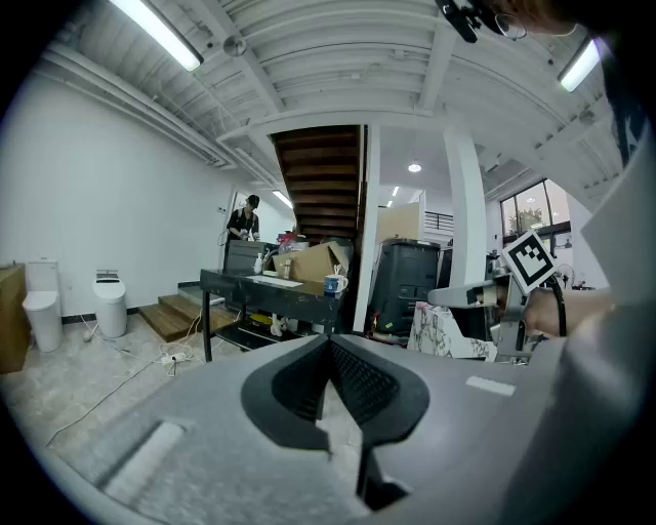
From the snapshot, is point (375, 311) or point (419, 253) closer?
point (419, 253)

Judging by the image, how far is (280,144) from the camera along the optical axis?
1.91 meters

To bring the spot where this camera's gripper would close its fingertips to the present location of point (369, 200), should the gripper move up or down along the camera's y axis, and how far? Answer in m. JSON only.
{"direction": "up", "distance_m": 0.632}

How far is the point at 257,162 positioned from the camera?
235.3cm

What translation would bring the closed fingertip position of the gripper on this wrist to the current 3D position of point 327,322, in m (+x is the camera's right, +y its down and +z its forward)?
(-0.008, 0.255, 0.631)

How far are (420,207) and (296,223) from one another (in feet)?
7.92

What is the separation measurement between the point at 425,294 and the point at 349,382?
5.157 ft

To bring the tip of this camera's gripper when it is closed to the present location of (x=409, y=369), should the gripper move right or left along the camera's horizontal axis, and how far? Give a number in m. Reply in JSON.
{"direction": "right", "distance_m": 0.030}

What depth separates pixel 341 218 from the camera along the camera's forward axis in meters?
2.97

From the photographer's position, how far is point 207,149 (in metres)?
1.68

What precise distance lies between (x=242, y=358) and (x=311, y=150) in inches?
101.07

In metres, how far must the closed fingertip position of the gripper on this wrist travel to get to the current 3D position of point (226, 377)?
0.08

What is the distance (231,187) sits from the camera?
2670 mm

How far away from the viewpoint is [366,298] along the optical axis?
1387 millimetres

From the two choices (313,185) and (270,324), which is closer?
(270,324)

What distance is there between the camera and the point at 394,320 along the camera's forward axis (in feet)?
4.41

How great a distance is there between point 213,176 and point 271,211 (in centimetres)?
190.6

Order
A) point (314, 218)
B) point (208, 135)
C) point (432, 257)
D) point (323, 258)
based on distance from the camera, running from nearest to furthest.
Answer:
point (323, 258)
point (432, 257)
point (208, 135)
point (314, 218)

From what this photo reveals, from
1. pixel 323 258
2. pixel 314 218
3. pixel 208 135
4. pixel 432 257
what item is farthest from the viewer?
pixel 314 218

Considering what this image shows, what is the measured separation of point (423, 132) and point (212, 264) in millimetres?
4325

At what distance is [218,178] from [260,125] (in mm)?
1488

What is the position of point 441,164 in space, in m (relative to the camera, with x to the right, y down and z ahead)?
(2.355, -1.994, 2.475)

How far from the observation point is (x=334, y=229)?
3.16m

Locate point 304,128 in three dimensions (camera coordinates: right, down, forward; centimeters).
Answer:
(-31.6, -185.8, 177.8)

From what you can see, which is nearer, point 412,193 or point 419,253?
point 419,253

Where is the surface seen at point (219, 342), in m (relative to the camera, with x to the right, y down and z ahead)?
(-1.157, 0.888, 1.357)

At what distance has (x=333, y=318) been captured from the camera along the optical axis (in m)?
0.73
